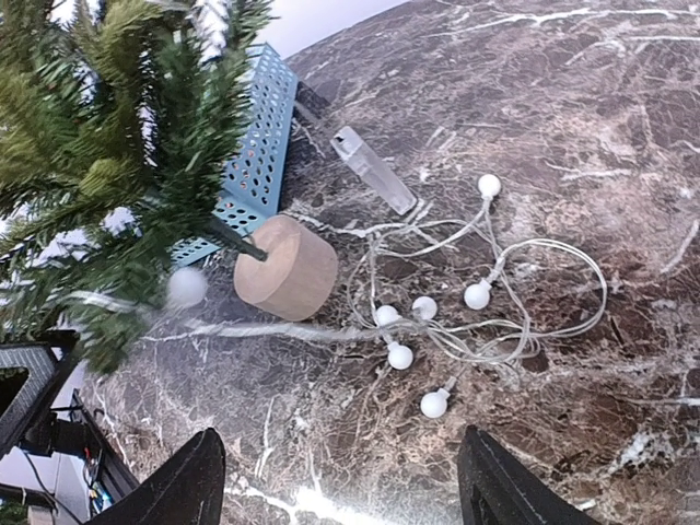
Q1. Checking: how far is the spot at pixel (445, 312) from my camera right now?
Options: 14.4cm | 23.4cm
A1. 23.4cm

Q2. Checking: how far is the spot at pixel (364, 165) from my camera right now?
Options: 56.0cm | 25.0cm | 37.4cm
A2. 25.0cm

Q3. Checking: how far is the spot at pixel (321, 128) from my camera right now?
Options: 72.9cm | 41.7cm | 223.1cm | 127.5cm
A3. 41.7cm

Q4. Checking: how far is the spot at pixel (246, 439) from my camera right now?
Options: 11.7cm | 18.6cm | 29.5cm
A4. 29.5cm

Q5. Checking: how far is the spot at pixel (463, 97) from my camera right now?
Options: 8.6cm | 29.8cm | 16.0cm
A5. 29.8cm

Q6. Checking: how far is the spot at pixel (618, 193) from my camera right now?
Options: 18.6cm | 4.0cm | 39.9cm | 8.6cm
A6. 18.6cm

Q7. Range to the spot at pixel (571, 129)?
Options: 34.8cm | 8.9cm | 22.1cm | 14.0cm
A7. 22.1cm

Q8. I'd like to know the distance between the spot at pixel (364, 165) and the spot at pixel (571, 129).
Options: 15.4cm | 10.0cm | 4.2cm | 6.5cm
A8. 15.4cm

